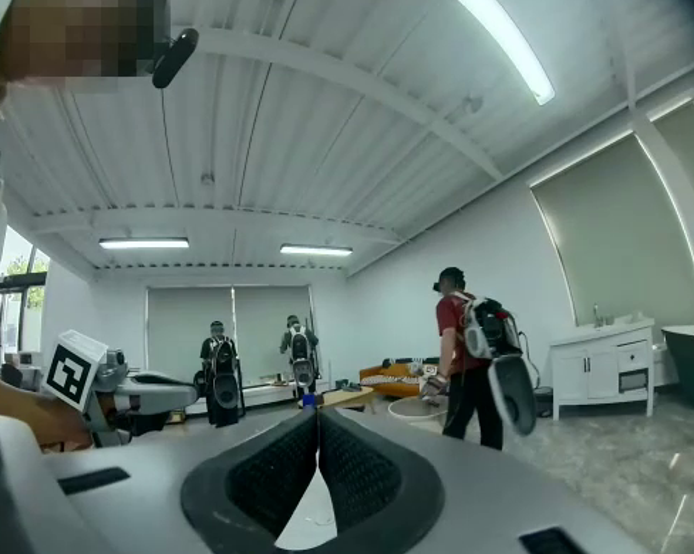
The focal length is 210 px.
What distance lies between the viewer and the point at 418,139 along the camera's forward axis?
6.386 feet

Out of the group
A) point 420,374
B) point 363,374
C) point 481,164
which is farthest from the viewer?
point 363,374

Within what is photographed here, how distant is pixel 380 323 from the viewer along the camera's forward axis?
174.60 inches

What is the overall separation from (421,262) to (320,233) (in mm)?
1770

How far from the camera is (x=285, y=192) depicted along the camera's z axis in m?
2.420

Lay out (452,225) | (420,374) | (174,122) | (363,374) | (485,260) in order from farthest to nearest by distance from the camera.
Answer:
(363,374) > (452,225) > (485,260) > (420,374) > (174,122)

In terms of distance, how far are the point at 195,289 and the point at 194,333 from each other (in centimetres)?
90.6

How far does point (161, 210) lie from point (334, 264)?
369.8cm

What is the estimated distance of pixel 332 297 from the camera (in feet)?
16.732

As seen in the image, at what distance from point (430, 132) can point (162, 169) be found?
8.560ft

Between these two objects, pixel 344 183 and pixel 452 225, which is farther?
pixel 452 225

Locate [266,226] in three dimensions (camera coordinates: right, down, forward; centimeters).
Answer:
(-108.1, -71.0, 278.3)

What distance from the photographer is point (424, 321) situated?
139.40 inches

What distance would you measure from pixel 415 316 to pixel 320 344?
218.2 centimetres

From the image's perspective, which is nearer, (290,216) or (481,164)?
(481,164)

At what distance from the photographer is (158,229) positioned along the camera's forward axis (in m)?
2.265

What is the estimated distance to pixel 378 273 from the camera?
4529 mm

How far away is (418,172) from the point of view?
97.15 inches

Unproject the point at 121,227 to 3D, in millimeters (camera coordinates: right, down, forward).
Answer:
(-2946, -768, 1941)

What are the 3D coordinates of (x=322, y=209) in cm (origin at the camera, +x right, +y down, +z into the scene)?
(-32.9, -93.7, 291.2)

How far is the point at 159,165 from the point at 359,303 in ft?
14.621

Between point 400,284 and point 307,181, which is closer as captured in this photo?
point 307,181

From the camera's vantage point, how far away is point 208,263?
12.190 feet
